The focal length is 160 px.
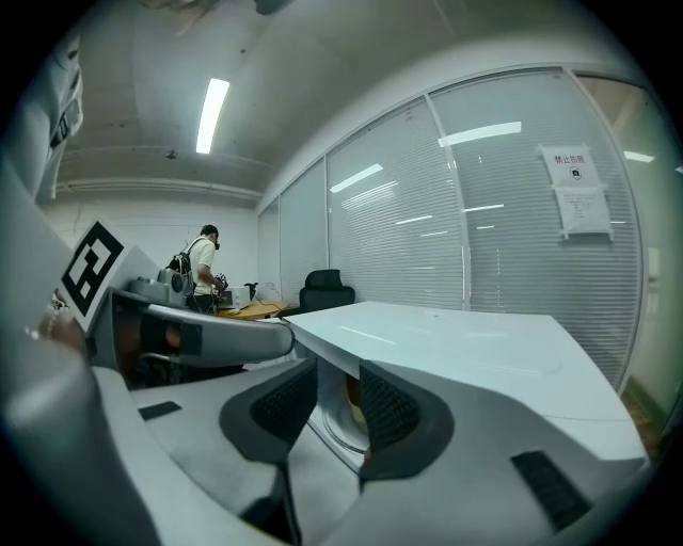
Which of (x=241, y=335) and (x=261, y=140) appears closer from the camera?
(x=241, y=335)

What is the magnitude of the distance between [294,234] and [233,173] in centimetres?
203.5

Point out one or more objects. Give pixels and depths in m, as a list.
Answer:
- container [349, 397]: 0.275 m

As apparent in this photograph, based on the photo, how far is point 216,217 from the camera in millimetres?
2426

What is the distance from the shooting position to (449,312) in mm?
286

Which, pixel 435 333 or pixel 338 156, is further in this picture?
pixel 338 156

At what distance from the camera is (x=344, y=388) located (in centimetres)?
35.4

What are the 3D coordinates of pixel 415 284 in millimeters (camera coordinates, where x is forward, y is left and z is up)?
(917, -444, -39)

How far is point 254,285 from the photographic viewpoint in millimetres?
2500

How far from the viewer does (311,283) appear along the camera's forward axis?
1324 mm

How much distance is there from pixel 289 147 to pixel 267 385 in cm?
278.5

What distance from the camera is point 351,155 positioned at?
1204 mm

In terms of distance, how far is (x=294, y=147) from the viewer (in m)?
1.835

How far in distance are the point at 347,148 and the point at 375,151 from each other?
0.345 metres

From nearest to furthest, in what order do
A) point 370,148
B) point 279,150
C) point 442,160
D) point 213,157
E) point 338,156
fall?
point 442,160 → point 370,148 → point 338,156 → point 213,157 → point 279,150

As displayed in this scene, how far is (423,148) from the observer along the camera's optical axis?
797 mm

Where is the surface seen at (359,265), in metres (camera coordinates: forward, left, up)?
(1.208, -0.131, 0.096)

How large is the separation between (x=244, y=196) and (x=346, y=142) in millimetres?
2297
